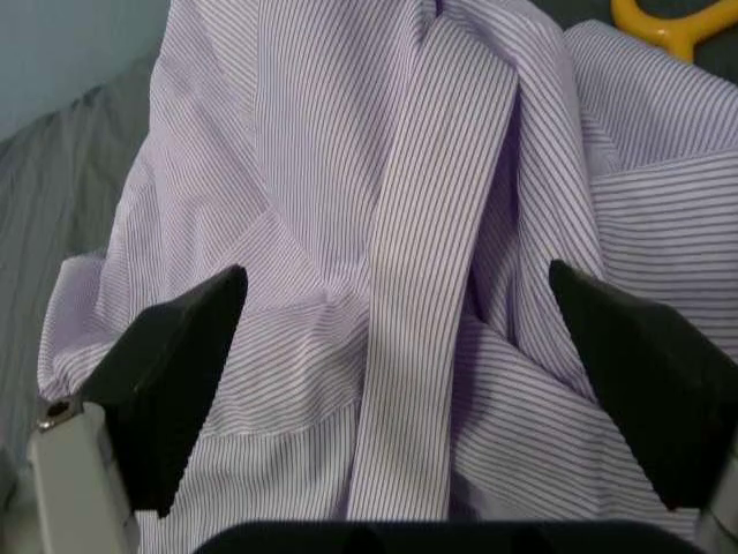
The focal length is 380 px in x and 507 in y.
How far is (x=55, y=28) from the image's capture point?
0.571 m

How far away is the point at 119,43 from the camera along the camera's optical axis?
591 millimetres

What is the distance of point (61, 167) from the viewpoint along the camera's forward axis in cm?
53.3

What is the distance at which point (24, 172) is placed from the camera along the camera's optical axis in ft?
1.981

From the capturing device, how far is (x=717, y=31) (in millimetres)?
184

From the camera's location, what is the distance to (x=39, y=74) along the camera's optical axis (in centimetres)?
63.2

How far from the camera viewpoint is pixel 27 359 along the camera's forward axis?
39.9 centimetres

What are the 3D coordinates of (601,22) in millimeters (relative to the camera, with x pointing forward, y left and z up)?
(213, -135, 110)

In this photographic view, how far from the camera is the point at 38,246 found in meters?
0.478

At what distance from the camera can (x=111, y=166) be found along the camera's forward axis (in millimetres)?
459

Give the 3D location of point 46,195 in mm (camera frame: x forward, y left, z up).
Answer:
(526, 452, 89)
